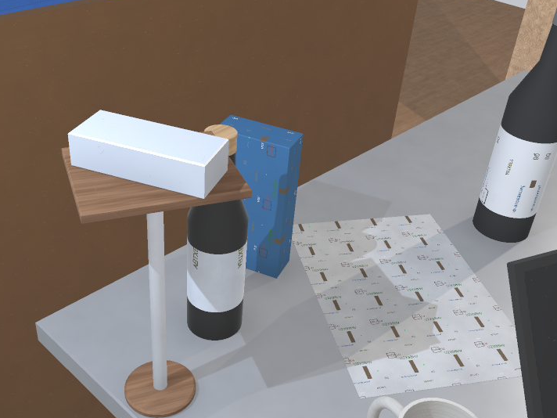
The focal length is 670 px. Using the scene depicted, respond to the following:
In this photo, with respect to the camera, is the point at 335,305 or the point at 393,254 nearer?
the point at 335,305

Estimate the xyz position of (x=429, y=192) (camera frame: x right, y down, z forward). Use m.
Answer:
(0.223, -0.024, 0.990)

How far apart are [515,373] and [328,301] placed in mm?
212

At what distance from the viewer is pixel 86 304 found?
2.410ft

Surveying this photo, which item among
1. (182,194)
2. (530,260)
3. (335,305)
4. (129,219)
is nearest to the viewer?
(182,194)

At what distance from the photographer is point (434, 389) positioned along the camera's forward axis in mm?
672

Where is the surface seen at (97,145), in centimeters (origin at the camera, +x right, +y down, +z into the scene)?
(-13.1, -4.5, 47.9)

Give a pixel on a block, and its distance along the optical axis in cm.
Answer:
[149, 153], 46.8 cm

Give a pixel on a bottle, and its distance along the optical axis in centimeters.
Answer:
(217, 261), 64.5 centimeters

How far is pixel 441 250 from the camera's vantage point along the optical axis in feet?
2.861

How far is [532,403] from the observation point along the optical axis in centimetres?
53.6

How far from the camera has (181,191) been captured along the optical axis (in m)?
0.476

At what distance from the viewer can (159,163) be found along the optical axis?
1.541 ft

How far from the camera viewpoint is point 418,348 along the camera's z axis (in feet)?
2.356

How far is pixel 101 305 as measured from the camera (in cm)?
73.4

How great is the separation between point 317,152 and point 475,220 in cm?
65.4

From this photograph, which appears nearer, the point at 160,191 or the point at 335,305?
the point at 160,191

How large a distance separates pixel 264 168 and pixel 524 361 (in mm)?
328

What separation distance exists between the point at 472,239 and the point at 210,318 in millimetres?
398
